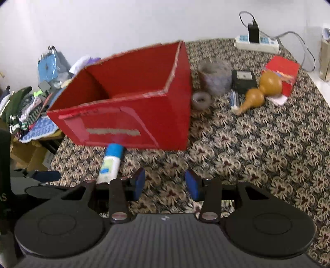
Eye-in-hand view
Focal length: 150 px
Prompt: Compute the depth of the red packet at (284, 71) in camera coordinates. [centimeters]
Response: The depth is 26.5cm.

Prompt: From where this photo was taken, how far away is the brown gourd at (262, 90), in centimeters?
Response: Roughly 26.1cm from the viewpoint.

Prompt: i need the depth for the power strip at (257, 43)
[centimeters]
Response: The power strip at (257, 43) sits about 38.9cm away.

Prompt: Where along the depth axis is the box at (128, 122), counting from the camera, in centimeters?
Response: 23.0cm or so.

